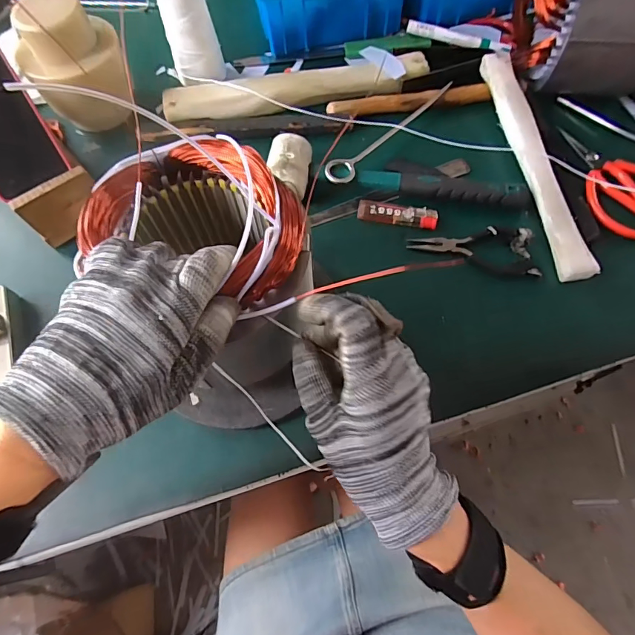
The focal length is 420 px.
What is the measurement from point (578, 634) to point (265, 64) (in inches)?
27.21

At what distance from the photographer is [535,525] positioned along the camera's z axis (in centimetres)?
100.0

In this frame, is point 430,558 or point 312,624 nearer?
point 430,558

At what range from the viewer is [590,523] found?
93.3 centimetres

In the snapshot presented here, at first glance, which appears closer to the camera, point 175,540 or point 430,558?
point 430,558

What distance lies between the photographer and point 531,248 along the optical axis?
44.0 centimetres

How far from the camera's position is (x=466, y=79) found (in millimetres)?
518

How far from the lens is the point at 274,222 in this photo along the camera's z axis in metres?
0.26

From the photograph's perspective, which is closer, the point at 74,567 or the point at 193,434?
the point at 193,434

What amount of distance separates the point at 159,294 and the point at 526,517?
1.11 m

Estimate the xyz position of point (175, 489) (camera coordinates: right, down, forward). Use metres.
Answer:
(-0.124, 0.150, 0.364)

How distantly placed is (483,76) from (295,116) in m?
0.23

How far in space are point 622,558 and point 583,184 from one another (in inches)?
36.06

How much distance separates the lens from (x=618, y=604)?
2.908ft

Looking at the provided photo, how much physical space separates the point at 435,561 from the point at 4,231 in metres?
0.58

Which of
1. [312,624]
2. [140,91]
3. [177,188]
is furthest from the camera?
[140,91]

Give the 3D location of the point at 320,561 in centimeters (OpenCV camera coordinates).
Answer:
(0.3, 28.7, 49.3)

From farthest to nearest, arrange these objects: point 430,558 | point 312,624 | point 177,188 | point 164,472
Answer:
point 312,624 → point 164,472 → point 177,188 → point 430,558

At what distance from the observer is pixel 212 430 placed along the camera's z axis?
373 millimetres

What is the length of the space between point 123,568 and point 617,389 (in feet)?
4.29

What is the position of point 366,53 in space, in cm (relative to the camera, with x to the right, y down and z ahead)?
(6.4, -34.0, 54.0)

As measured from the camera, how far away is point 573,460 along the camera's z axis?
1057mm

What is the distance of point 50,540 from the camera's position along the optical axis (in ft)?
1.16
